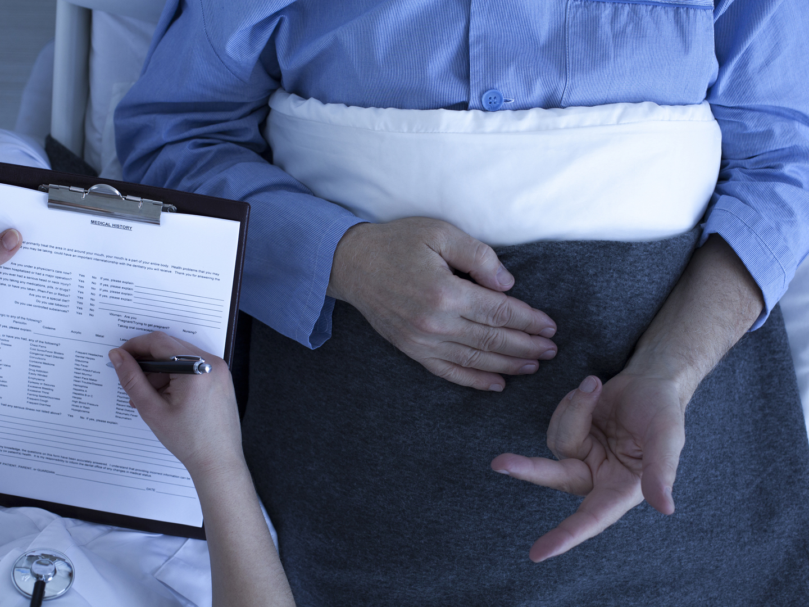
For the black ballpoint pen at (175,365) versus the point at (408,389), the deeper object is the point at (408,389).
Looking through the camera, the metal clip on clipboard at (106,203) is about 689 millimeters away.
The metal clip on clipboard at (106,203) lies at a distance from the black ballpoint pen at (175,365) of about 166 millimeters.
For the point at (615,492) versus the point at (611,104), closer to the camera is the point at (615,492).
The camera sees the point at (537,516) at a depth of 750 millimeters.
